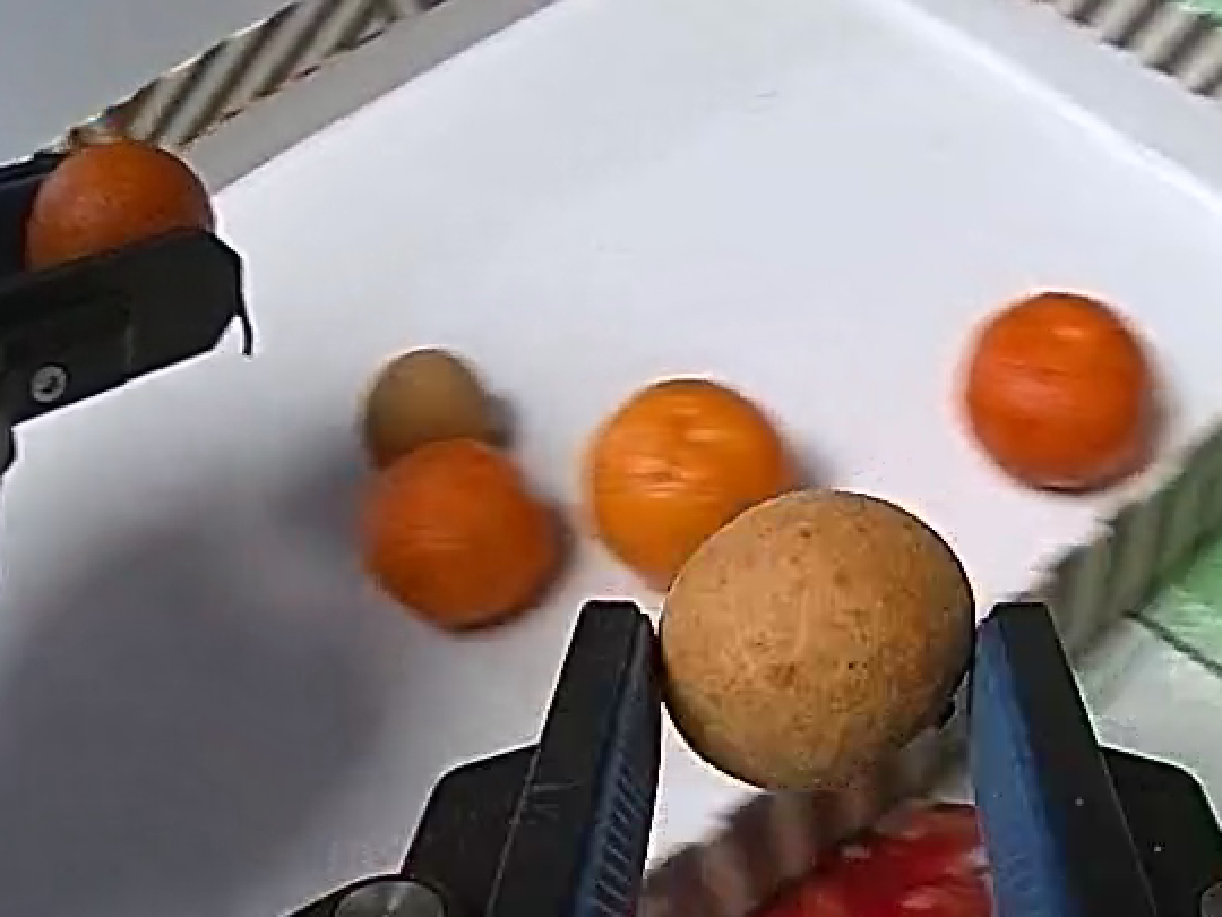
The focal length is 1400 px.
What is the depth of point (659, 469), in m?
0.214
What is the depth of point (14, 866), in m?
0.203
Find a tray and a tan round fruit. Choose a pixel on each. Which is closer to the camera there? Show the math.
Tray: at (756, 103), depth: about 31.8 cm
Tan round fruit: at (820, 623), depth: about 11.1 cm
Compare the depths: 11.1 < 31.8
Closer: tan round fruit
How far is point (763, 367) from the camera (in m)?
0.263
